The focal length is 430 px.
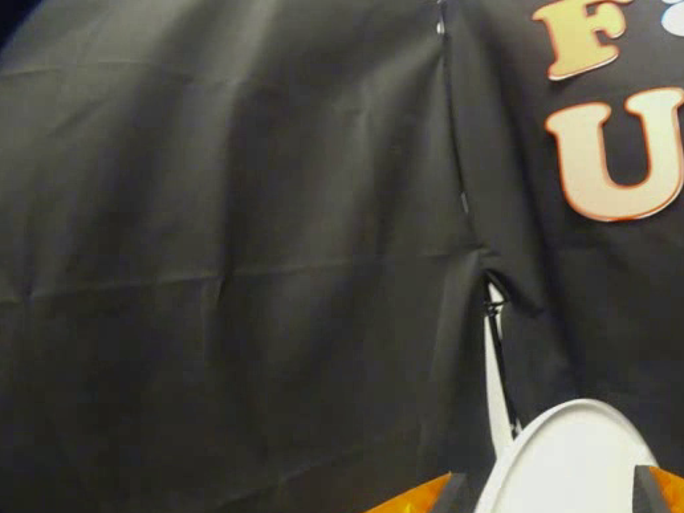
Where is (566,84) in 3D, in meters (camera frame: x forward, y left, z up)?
(0.952, -0.540, 0.555)

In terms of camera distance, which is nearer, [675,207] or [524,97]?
[675,207]

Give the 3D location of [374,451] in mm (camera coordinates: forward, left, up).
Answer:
(923, -35, -515)

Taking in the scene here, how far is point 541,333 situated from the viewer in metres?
1.080

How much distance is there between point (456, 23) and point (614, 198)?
834mm

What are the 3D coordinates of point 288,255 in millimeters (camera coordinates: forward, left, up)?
(880, 114, 5)

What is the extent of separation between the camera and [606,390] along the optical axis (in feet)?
3.004

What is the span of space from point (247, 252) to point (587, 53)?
99.0cm

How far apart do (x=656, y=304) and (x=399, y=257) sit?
643mm

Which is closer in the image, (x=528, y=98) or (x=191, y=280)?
(x=191, y=280)

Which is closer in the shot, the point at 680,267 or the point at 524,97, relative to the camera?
the point at 680,267

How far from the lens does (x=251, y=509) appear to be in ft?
2.436

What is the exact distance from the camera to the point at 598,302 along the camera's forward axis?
3.057ft

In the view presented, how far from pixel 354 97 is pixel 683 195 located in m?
0.827

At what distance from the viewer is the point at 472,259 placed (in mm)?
1127

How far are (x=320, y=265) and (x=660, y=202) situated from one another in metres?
0.786

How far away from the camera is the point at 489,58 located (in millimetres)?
1142

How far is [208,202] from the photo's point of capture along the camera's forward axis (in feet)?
2.580

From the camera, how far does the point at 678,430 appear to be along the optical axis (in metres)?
0.748

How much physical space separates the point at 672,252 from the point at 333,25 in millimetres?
1056

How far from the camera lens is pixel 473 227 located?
115.3cm
